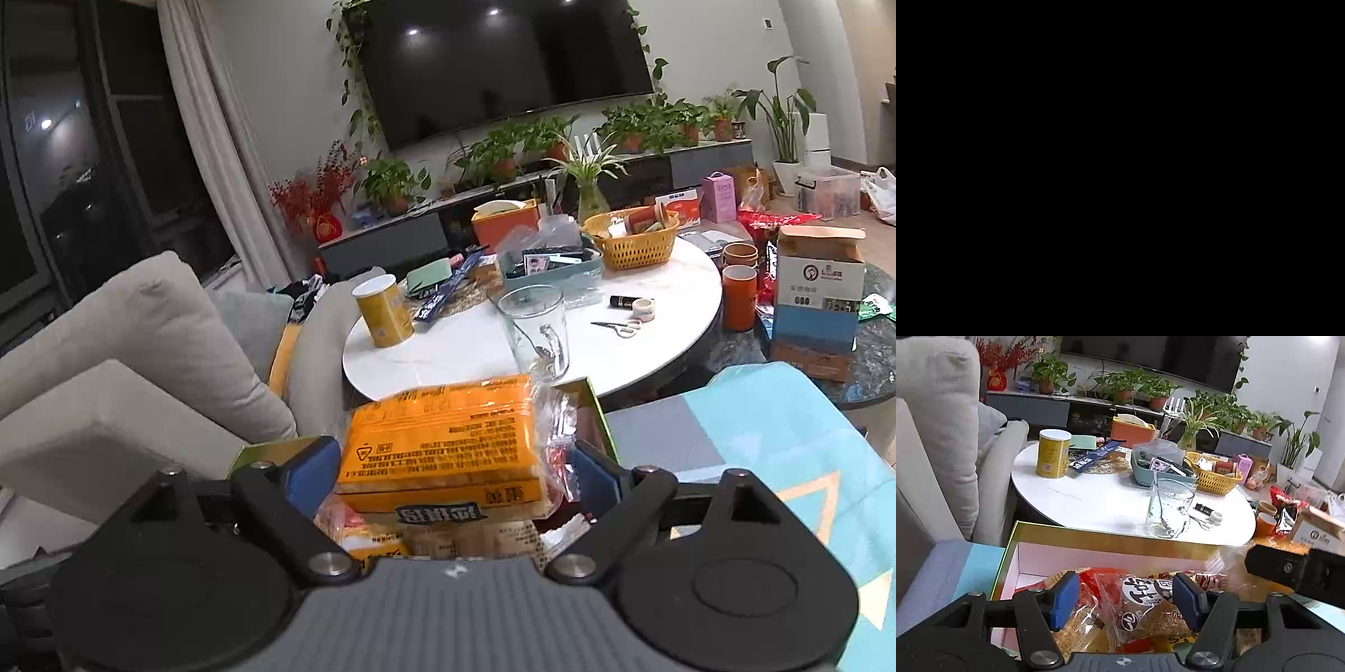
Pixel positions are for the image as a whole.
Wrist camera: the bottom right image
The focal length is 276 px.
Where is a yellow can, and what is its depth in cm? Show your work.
Pixel: (1053, 454)
Edges: (1037, 452), (1067, 455)
Size in the image = √((1067 − 1037)² + (455 − 452)²) = 30 px
True size ≈ 8.0 cm
Distance = focal length × true size / size in the image = 276 × 8.0 / 30 = 73.6 cm
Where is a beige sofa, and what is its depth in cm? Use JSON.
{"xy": [903, 444], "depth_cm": 20.6}
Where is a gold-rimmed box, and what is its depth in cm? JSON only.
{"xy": [1109, 539], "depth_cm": 26.6}
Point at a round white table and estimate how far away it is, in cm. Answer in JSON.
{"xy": [1109, 503], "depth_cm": 66.9}
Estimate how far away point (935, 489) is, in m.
0.309
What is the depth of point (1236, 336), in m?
2.006
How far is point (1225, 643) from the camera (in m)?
0.066
